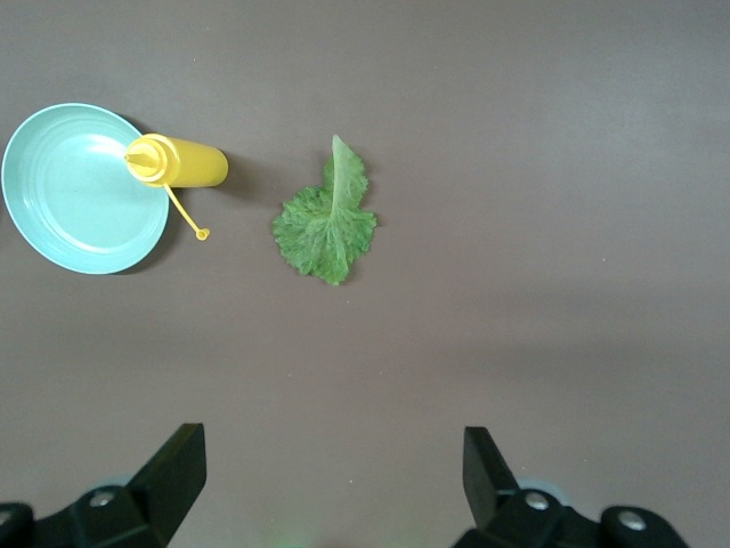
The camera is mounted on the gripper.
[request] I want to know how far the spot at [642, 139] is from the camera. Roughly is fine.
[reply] ~20 inches
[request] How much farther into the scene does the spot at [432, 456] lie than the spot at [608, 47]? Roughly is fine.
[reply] ~5 inches
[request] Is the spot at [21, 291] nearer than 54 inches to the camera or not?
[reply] yes
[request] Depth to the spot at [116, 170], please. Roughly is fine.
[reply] ~21 inches
